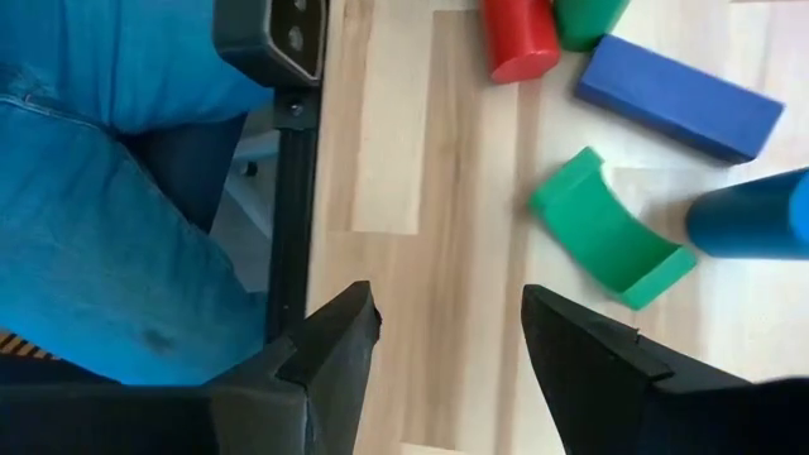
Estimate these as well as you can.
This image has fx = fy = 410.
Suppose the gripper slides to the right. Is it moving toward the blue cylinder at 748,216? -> yes
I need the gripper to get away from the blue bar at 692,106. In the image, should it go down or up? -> down
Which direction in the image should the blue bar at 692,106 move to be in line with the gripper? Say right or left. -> left
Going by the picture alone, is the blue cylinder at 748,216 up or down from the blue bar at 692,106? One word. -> down
